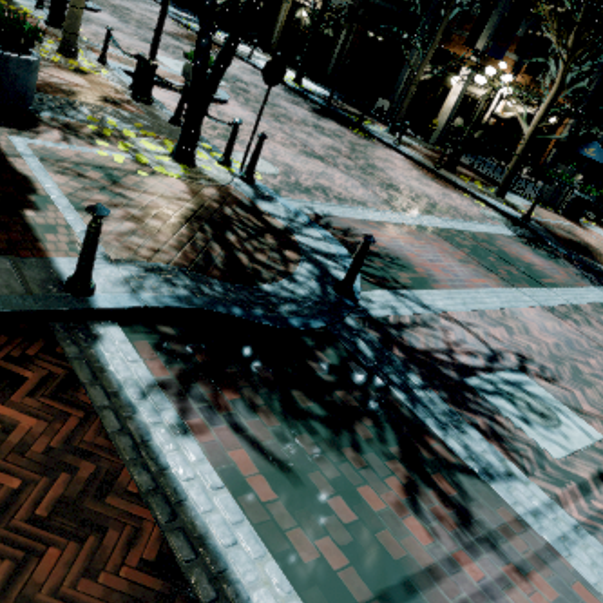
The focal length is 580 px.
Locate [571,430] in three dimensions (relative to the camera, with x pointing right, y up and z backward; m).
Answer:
(3.20, -1.53, -7.05)

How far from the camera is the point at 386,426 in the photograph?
18.3 feet

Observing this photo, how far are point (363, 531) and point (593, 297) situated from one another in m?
10.8

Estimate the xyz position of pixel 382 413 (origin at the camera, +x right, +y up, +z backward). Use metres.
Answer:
(0.79, -1.10, -5.75)

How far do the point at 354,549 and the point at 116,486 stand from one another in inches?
67.2

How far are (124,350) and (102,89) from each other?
8930 mm

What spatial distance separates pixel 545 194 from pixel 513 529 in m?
18.9

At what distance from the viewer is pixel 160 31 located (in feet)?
38.2

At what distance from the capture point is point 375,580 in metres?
3.93

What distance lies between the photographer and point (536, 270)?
1326 cm

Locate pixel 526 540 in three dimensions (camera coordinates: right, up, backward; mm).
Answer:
(1874, -2005, -4928)

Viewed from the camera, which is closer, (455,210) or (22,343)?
(22,343)

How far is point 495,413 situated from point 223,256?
12.4ft

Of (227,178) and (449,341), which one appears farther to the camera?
(227,178)

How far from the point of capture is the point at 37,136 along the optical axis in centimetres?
827

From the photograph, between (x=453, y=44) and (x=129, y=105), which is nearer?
(x=129, y=105)

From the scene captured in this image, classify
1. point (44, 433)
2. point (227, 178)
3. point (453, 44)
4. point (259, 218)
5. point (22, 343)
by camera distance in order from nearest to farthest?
point (44, 433) < point (22, 343) < point (259, 218) < point (227, 178) < point (453, 44)

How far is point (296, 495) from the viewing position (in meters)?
4.32

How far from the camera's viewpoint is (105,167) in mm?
8246

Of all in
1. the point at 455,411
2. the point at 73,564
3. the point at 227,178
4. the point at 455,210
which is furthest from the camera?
the point at 455,210

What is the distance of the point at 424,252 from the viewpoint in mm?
11119

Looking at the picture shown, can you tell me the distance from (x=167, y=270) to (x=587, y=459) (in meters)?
5.12

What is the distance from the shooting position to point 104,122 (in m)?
10.0
